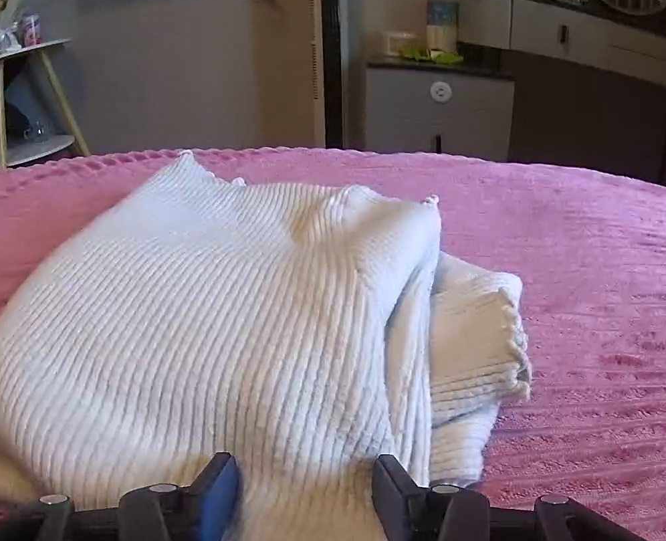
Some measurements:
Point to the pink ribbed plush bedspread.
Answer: 632,334
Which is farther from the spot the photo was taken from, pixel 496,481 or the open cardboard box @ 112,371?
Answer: not found
